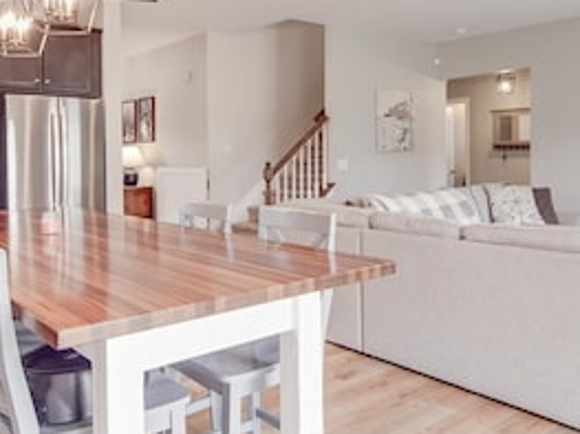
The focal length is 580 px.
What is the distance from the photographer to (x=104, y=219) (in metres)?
2.93

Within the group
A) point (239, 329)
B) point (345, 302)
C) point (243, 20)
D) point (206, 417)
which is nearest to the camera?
point (239, 329)

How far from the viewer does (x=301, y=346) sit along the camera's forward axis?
1.59m

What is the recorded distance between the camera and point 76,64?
15.6 feet

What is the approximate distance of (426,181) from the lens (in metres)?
7.93

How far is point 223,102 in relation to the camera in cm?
713

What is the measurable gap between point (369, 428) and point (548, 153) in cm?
514

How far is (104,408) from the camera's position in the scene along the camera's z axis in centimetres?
122

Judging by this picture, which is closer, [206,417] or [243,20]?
[206,417]

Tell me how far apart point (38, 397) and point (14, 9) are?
6.93 feet

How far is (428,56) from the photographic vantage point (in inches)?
304

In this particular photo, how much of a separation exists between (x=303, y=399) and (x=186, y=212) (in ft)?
4.61

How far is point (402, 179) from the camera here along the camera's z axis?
762 centimetres

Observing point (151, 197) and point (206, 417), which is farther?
point (151, 197)

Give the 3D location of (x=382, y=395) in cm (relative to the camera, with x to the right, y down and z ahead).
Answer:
(45, 89, 309)

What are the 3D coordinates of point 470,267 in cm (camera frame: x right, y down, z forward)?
(88, 23, 299)

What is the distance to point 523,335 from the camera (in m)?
2.86

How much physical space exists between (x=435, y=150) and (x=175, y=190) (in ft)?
11.7

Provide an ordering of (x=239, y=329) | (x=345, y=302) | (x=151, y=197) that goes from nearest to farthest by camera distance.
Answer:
(x=239, y=329)
(x=345, y=302)
(x=151, y=197)

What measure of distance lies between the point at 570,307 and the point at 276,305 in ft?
5.58

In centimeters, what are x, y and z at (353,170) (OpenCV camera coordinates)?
(73, -60, 697)

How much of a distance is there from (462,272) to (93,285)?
2093mm

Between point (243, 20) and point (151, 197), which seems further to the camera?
point (151, 197)
